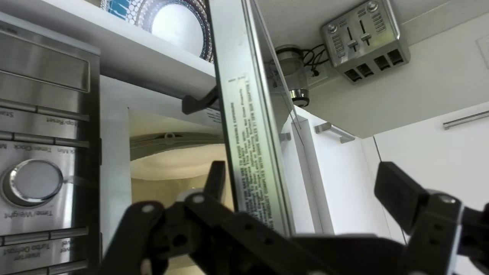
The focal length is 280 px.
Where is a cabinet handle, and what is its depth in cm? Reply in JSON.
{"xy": [325, 127], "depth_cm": 59.1}
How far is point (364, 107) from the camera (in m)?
1.236
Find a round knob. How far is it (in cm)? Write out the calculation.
Pixel: (33, 180)
Edge pixels: (20, 163), (43, 202)
Apparent size = sqrt((43 - 20)**2 + (202 - 163)**2) = 45 px
Real size ~ 2.7 cm
Depth = focal length * real size / apparent size = 280 * 2.7 / 45 = 16.8 cm
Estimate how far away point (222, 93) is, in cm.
18.1
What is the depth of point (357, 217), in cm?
64.6
